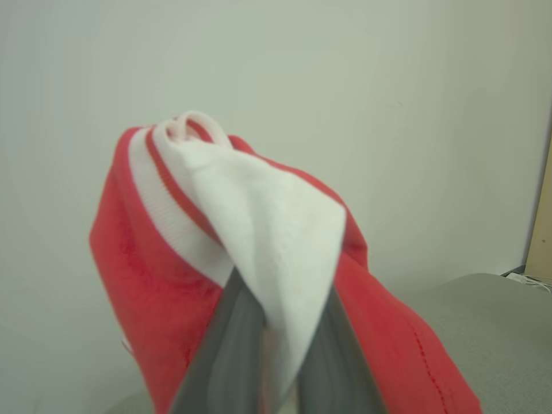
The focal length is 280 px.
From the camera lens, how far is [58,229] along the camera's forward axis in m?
0.563

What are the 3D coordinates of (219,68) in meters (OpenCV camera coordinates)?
(-0.116, -0.283, 0.601)

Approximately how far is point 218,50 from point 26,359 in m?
0.801

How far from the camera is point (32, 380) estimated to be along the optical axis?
59.9 cm

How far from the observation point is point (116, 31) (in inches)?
20.89

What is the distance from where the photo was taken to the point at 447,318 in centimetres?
65.3

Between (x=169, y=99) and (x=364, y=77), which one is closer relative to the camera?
(x=169, y=99)

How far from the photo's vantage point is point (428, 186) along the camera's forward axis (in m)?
0.883

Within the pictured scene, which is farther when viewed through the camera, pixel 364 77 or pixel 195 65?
pixel 364 77

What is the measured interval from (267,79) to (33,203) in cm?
54.2

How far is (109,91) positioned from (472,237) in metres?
1.164

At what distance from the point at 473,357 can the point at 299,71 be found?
27.19 inches

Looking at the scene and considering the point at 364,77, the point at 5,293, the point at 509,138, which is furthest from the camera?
the point at 509,138

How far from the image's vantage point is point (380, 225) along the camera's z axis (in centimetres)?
85.6

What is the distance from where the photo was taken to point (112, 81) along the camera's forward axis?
0.546 meters

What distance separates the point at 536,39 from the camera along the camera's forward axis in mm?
883

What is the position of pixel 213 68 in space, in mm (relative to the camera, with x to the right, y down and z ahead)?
(-128, -281, 597)

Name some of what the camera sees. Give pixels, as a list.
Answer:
- red white-trimmed jersey [156,269]
